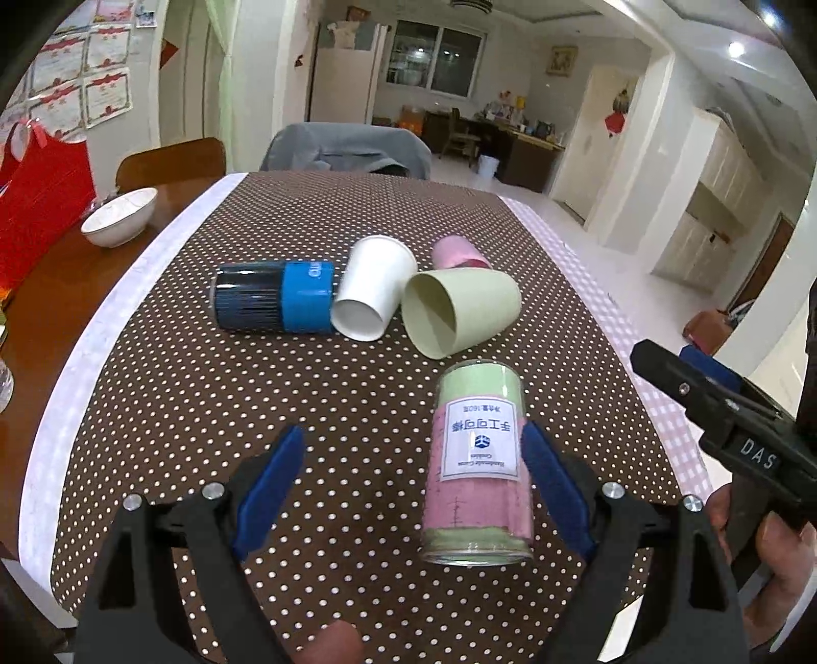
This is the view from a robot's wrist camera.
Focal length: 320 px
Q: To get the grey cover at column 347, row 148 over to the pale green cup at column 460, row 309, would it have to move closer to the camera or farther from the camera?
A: closer
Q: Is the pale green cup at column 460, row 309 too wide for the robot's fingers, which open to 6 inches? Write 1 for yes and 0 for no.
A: 0
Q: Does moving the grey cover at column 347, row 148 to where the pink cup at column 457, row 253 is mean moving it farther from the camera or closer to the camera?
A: closer
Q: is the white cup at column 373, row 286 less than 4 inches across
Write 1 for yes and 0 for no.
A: 1
